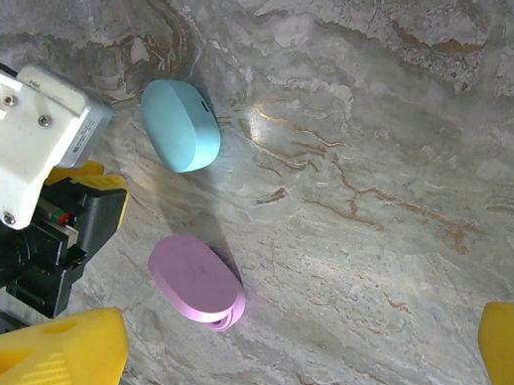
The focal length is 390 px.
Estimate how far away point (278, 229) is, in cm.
22.9
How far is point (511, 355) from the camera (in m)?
0.082
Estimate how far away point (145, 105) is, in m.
0.240
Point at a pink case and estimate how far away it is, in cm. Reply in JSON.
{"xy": [196, 281], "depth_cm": 21.8}
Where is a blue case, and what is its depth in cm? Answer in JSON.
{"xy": [181, 124], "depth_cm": 22.4}
